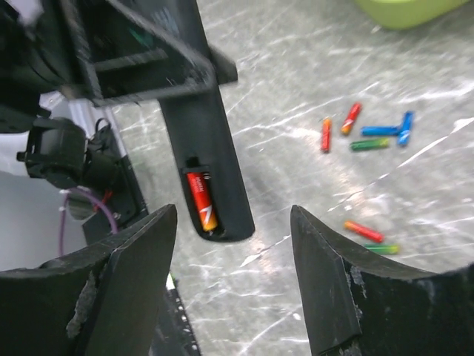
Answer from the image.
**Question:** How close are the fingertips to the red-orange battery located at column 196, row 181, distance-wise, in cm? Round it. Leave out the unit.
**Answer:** 5

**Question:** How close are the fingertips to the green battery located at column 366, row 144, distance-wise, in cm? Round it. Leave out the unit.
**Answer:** 27

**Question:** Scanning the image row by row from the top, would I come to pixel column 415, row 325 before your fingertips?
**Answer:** no

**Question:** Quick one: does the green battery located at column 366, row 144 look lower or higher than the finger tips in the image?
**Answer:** higher

